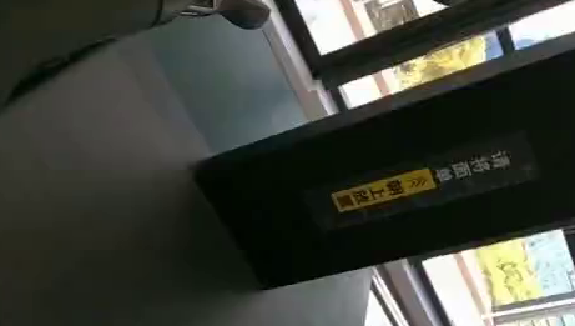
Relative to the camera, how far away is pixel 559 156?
1.167 feet

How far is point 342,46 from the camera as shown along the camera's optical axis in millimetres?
2121

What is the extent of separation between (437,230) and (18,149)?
0.293 m

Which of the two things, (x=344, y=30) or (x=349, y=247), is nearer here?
(x=349, y=247)

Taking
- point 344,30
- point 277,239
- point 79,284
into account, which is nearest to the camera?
point 79,284

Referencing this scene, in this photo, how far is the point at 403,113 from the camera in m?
0.377

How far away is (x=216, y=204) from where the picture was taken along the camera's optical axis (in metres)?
0.467

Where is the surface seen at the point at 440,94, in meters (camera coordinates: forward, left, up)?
(0.362, -0.107, 0.048)

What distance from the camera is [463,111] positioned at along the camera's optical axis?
36.2 centimetres

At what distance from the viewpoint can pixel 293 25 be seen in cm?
212.9

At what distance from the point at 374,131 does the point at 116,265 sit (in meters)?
0.198

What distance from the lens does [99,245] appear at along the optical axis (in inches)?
13.73

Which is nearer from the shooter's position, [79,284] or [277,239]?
[79,284]

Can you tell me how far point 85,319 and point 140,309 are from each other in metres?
0.046

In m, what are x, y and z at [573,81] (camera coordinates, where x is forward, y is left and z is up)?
(0.331, -0.186, 0.053)

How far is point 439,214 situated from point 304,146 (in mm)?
115

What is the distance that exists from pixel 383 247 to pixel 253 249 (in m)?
0.116

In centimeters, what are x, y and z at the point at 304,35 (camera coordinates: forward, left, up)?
(213.4, -7.2, 51.4)

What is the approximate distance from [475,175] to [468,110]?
0.166ft

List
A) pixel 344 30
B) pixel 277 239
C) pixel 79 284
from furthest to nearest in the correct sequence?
pixel 344 30 > pixel 277 239 > pixel 79 284

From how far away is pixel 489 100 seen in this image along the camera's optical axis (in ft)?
1.156

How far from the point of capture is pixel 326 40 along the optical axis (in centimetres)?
213.0

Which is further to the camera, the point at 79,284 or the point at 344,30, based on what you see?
the point at 344,30
